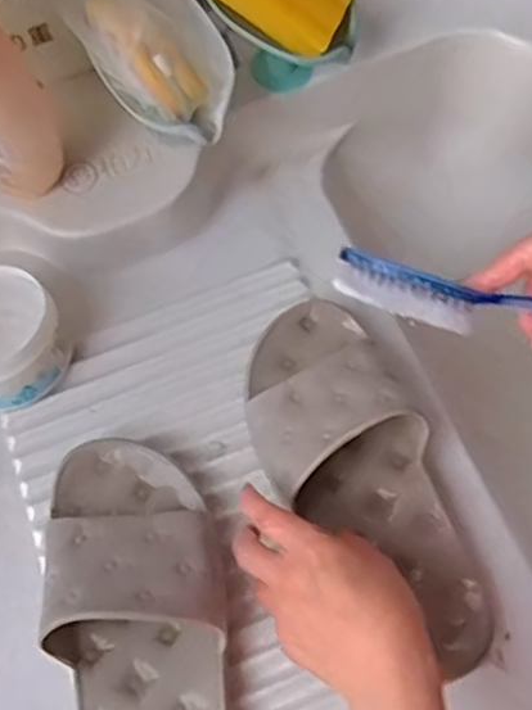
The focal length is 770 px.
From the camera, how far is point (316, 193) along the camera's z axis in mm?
653

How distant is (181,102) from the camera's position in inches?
21.61

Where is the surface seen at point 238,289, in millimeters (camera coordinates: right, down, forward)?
(-21, -50, 601)

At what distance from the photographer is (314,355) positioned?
551mm

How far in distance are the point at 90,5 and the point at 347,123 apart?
0.242 metres

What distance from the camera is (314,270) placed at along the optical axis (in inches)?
24.06

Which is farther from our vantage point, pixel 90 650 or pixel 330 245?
pixel 330 245

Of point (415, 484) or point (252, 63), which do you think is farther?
point (252, 63)

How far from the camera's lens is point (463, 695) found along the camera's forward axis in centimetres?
45.5

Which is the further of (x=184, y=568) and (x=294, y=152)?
(x=294, y=152)

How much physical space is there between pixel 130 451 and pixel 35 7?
32.8 centimetres

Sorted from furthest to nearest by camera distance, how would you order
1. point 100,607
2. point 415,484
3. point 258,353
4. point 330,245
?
point 330,245
point 258,353
point 415,484
point 100,607

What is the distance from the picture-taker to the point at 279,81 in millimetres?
618

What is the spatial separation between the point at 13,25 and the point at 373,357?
1.181 feet

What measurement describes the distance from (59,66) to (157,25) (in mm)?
115

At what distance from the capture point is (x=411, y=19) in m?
0.667

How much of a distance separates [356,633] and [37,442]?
11.38 inches

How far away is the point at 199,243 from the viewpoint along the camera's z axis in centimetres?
63.3

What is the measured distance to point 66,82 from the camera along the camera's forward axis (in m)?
0.626

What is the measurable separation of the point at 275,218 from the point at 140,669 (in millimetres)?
361

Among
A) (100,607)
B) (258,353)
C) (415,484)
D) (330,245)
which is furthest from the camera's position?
(330,245)

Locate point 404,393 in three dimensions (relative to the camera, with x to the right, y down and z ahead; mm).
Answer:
(88, 25, 489)

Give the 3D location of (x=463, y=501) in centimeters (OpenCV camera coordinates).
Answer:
(13.2, 9.8, 50.8)
